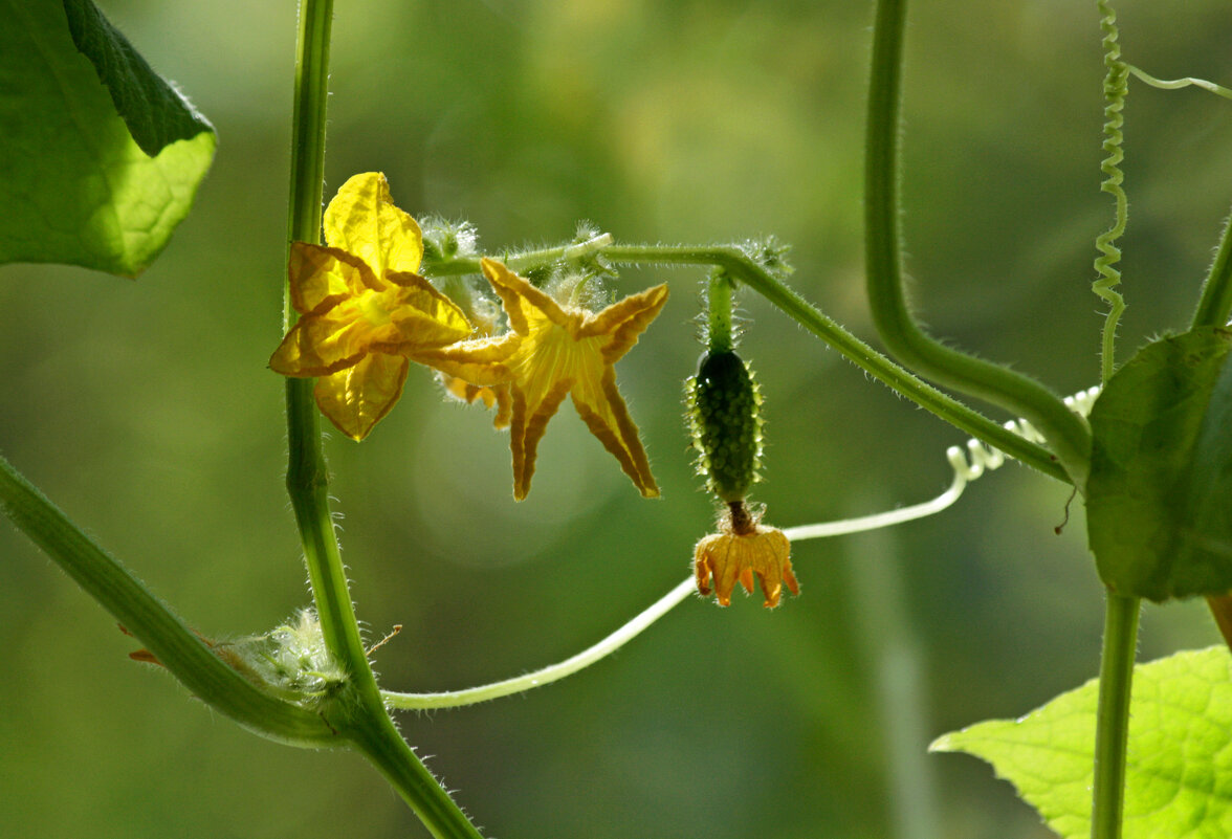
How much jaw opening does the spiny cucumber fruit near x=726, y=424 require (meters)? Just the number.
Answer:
0.009
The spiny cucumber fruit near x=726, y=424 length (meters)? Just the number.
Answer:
0.020
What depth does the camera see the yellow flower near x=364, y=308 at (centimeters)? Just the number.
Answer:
21.4
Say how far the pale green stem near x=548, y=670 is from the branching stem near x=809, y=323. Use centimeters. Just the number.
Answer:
7.8
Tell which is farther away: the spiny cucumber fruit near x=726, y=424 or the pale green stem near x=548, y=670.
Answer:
pale green stem
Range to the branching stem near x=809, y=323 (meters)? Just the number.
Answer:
0.210
